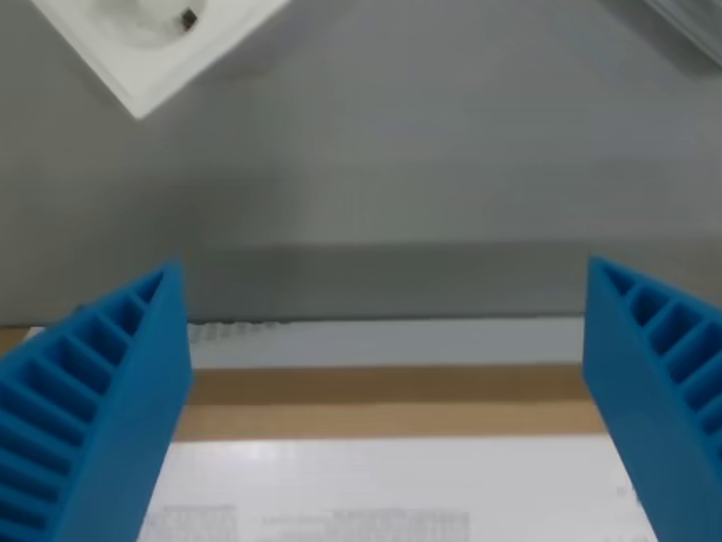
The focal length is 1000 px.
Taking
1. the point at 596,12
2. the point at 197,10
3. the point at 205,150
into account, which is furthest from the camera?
the point at 205,150

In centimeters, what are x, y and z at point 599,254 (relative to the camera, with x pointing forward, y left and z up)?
(37.3, -8.9, 0.6)

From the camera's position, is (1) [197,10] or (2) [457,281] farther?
(2) [457,281]

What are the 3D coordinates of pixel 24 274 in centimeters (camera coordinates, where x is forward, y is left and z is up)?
(38.2, 12.6, -0.1)

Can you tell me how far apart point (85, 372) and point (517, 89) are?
251 millimetres

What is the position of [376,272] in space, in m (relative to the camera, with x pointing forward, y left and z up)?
(0.378, -0.006, -0.001)

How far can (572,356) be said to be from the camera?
35.5 cm

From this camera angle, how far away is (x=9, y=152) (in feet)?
1.19

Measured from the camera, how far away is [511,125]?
0.35 m

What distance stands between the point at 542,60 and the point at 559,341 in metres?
0.10

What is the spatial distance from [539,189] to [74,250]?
173 millimetres

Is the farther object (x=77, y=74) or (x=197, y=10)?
(x=77, y=74)

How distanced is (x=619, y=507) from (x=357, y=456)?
0.09 m

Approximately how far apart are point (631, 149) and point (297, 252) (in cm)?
12.6

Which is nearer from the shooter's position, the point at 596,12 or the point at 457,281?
the point at 596,12

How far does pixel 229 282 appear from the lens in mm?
382

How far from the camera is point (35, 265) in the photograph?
0.38 metres

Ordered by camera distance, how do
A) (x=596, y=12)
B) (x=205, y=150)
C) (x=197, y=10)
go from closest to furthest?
(x=197, y=10) → (x=596, y=12) → (x=205, y=150)

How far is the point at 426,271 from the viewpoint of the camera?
1.238ft

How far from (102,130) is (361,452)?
14.5 centimetres

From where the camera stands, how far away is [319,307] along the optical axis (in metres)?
0.38

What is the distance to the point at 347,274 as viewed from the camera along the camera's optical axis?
37.9cm

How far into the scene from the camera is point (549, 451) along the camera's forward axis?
335 millimetres
